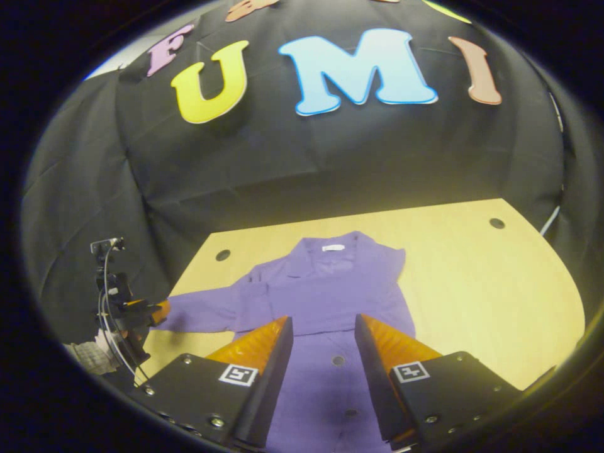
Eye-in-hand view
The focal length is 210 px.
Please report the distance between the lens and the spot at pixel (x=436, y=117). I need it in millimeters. about 379 mm
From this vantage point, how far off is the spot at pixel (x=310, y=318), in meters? about 0.34 m
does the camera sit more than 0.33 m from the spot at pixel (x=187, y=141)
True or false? true
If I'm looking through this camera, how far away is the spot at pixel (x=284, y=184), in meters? about 0.61 m
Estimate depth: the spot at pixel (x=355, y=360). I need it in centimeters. about 24 cm
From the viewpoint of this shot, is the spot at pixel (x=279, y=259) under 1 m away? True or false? true
